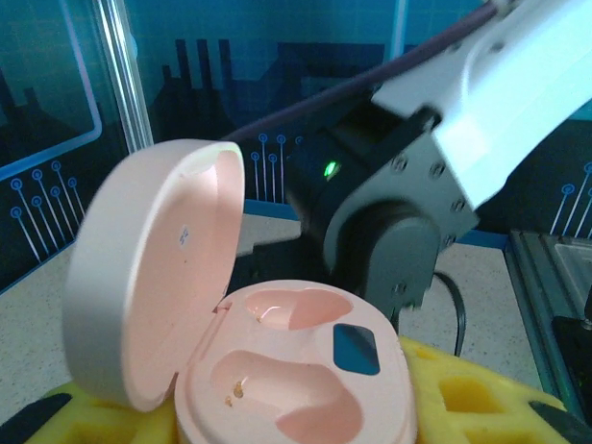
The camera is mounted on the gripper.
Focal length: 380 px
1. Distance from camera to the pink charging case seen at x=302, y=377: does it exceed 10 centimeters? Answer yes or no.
no
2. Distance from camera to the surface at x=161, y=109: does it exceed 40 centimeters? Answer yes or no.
yes
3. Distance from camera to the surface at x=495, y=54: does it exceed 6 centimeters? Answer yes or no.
yes
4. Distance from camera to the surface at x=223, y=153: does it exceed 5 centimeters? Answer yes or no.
yes
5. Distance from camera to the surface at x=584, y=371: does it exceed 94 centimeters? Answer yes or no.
no
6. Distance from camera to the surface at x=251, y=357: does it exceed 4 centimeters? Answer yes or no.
yes
